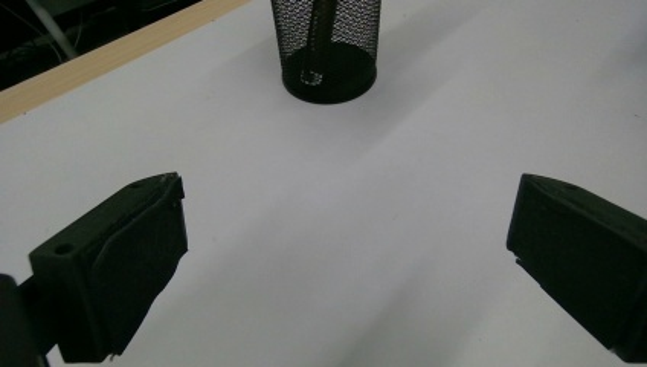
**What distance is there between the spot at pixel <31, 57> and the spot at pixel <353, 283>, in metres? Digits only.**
1.996

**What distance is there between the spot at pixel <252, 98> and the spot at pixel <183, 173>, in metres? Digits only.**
0.089

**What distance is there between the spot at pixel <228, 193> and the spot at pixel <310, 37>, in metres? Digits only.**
0.122

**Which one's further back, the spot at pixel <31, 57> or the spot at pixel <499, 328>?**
spot at pixel <31, 57>

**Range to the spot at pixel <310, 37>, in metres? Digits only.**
0.230

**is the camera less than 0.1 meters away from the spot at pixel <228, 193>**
No.

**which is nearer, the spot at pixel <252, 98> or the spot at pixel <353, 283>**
spot at pixel <353, 283>

